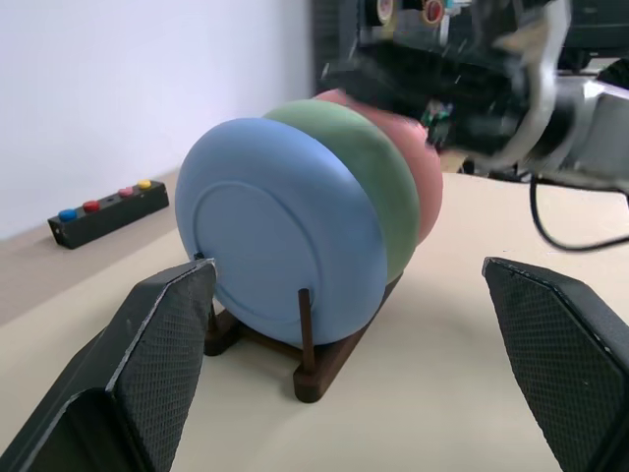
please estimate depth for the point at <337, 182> 237 mm
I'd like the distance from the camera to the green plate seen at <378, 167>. 274 mm
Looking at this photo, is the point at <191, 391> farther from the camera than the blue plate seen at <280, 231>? nope
